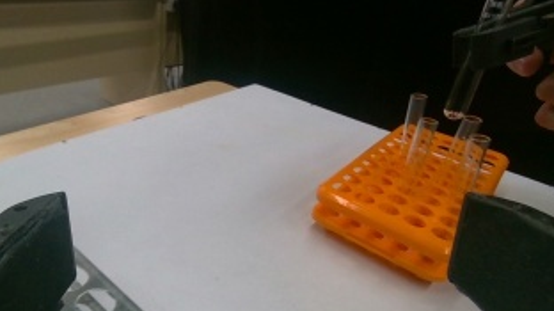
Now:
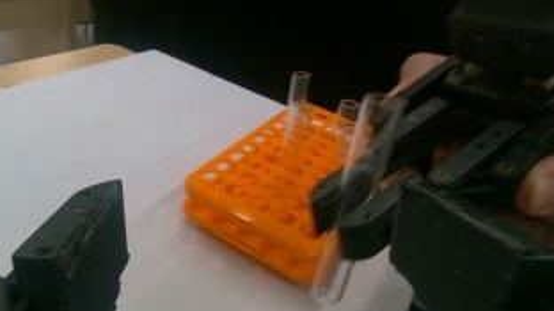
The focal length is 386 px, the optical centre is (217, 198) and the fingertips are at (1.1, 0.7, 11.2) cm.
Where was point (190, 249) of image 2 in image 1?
[321, 252]
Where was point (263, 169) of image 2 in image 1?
[387, 180]
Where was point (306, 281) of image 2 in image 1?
[437, 280]
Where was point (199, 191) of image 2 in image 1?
[331, 197]
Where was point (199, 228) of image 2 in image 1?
[329, 232]
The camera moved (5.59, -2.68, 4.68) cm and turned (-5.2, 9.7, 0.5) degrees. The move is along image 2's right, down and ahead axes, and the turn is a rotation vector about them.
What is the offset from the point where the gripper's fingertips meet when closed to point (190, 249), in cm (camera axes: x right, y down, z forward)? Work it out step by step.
In image 1: (321, 252)
Lens distortion: small
Without the rotation = (321, 252) rotated by (5.2, -9.7, -0.5) degrees = (253, 215)
Disparity in x = 253 - 190 = 63 px
Pixels from centre = 253 - 217 = 36 px
Depth = (focal length * move right - pixels from centre * move ahead) / disparity = (386 * 5.59 - 36 * 4.68) / 63 = (2157.74 - 168.48) / 63 = 1989.26 / 63 = 31.6 cm
Right of the camera = (x - centre x) * depth / focal length = (190 - 217) * 31.6 / 386 = -2.2 cm
Down from the camera = (y - centre y) * depth / focal length = (249 - 198) * 31.6 / 386 = 4.2 cm
Offset = (right, down, depth) - fingertips = (-2.2, 4.2, 31.6) - (1.1, 0.7, 11.2) = (-3.3, 3.5, 20.4) cm
Would the fingertips close on that exact spot? no
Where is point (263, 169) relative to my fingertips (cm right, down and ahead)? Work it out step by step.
In image 1: (387, 180)
Lens distortion: small
Without the rotation = (387, 180) rotated by (5.2, -9.7, -0.5) degrees = (314, 145)
Disparity in x = 314 - 263 = 51 px
Pixels from centre = 314 - 217 = 97 px
Depth = (focal length * move right - pixels from centre * move ahead) / disparity = (386 * 5.59 - 97 * 4.68) / 51 = (2157.74 - 453.96) / 51 = 1703.78 / 51 = 33.4 cm
Right of the camera = (x - centre x) * depth / focal length = (263 - 217) * 33.4 / 386 = 4.0 cm
Down from the camera = (y - centre y) * depth / focal length = (169 - 198) * 33.4 / 386 = -2.5 cm
Offset = (right, down, depth) - fingertips = (4.0, -2.5, 33.4) - (1.1, 0.7, 11.2) = (2.9, -3.2, 22.2) cm
Would the fingertips close on that exact spot? no
